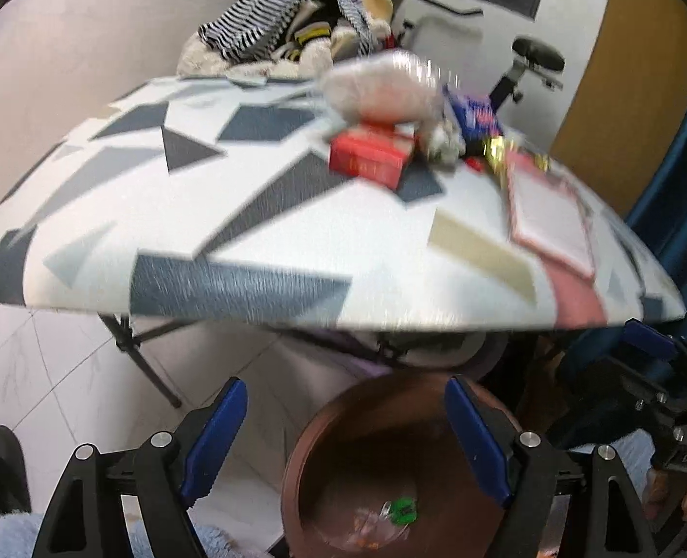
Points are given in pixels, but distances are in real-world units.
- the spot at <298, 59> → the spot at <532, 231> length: 76 cm
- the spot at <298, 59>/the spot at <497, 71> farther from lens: the spot at <497, 71>
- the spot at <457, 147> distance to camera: 26 cm
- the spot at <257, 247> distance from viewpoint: 16 cm
